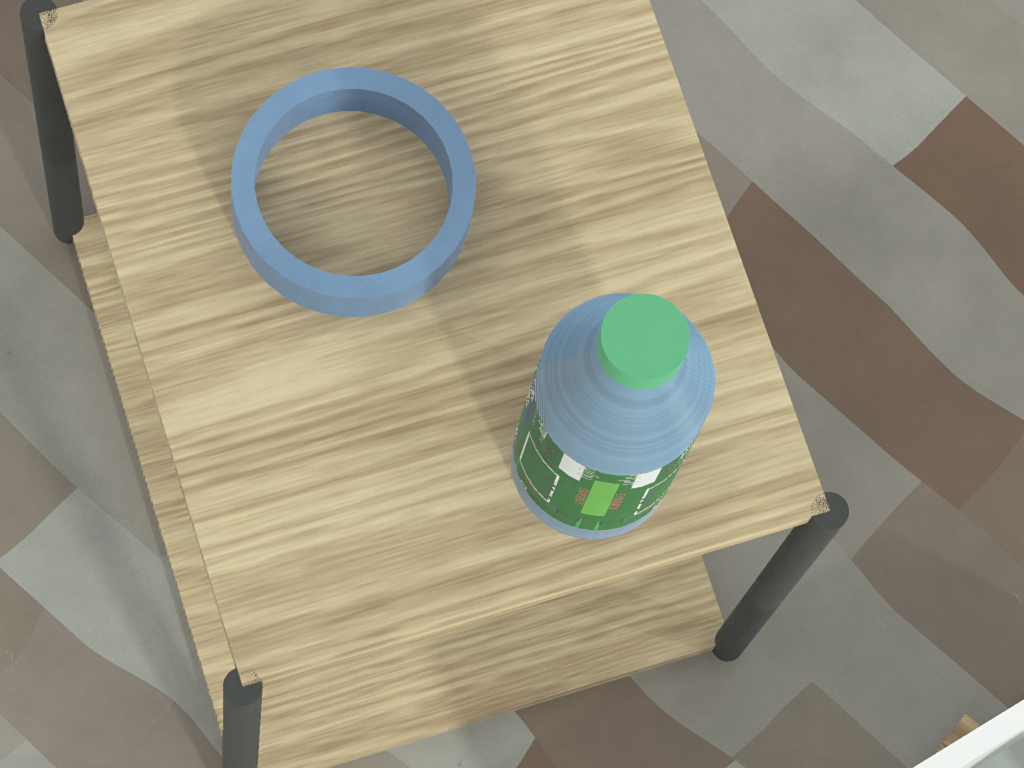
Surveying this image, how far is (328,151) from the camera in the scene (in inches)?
49.61

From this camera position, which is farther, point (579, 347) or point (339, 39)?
point (339, 39)

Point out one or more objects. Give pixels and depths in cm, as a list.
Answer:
- bottle [611, 414]: 110.1 cm

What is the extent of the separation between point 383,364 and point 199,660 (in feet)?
0.906

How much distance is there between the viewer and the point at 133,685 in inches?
57.53

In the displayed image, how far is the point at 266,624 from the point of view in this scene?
120.6cm

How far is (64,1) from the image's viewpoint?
1.549 m

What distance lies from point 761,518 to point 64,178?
381 mm

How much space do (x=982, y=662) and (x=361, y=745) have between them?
29.3cm

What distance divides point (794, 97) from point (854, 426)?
167mm

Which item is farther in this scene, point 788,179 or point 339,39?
point 788,179

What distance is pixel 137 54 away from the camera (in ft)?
4.148

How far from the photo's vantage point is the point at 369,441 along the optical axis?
122.9 centimetres

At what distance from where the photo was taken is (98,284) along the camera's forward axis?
4.922ft

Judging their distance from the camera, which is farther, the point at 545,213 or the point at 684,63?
the point at 684,63

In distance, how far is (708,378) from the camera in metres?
1.121

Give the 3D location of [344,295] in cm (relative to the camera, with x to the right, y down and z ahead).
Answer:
(-6.3, -3.4, 121.9)

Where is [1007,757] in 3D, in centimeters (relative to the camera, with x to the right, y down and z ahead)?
(22.8, 17.2, 148.1)
